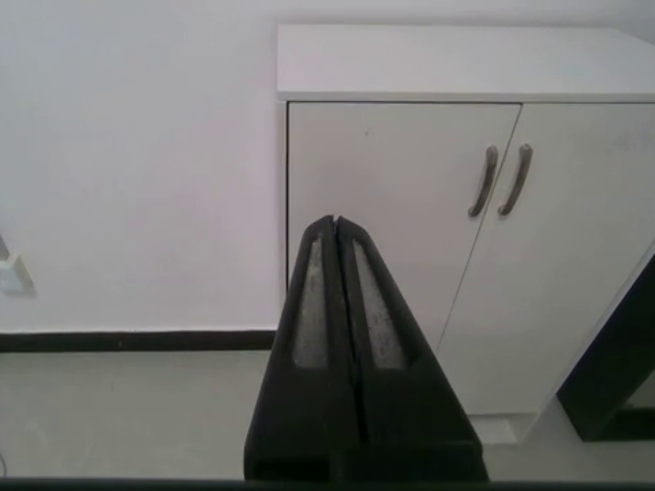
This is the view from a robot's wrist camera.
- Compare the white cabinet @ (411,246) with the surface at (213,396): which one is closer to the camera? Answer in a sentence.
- The white cabinet @ (411,246) sits closer.
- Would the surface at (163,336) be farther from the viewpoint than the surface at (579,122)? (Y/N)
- Y
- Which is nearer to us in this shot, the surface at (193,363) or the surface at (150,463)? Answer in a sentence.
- The surface at (150,463) is nearer the lens.
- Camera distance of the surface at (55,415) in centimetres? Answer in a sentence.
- The depth is 93.3 cm.
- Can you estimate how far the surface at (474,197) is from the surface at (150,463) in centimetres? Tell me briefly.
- Roughly 81.0 cm.
